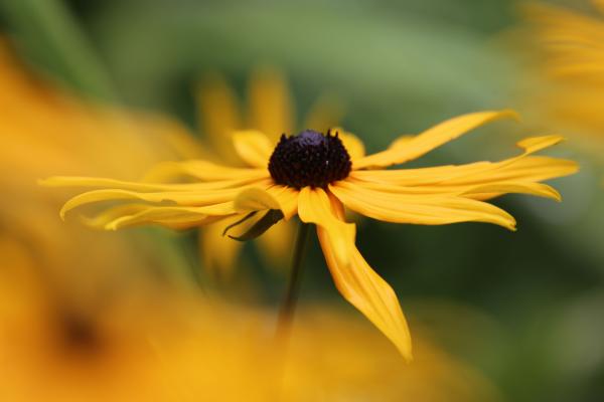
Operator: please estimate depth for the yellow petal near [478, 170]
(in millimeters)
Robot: I'd estimate 284 mm.
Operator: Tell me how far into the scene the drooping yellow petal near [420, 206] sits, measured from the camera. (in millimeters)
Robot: Approximately 274 mm.
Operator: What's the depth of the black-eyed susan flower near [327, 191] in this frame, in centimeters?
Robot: The depth is 30.0 cm.
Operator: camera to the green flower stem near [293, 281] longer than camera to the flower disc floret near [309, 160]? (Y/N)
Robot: N
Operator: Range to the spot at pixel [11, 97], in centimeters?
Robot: I'd estimate 40.7 cm.
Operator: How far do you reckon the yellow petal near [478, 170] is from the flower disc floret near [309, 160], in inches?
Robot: Best guess: 1.5 in.
